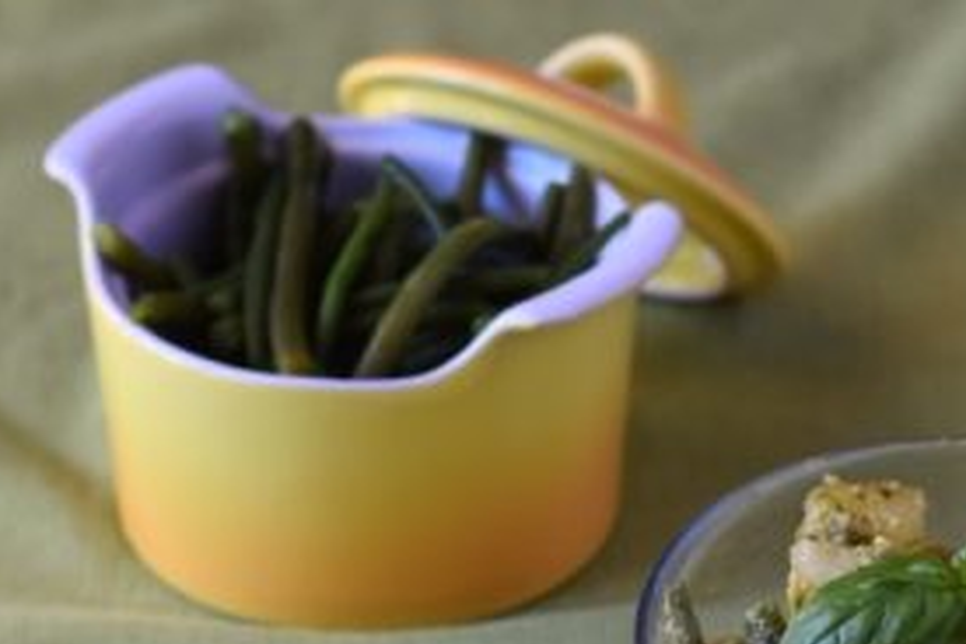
The length of the ceramic lid at 593,141 is about 88 mm.
The physical width of the yellow ceramic pot at 355,446 comes out to 100 mm.
The camera is separated from the yellow ceramic pot at 355,446 by 789 mm.
